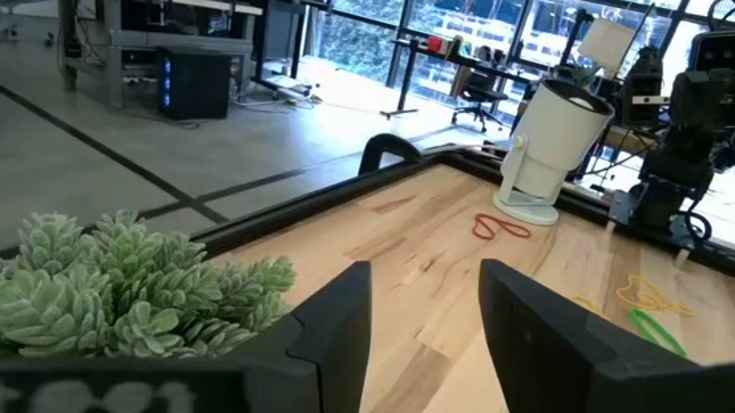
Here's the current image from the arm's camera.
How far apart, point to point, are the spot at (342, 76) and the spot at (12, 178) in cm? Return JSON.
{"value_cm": 368}
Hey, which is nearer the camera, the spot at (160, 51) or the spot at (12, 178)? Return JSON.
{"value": "spot at (12, 178)"}
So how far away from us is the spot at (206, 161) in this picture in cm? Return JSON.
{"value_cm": 272}
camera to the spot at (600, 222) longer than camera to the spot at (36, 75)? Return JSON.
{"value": false}
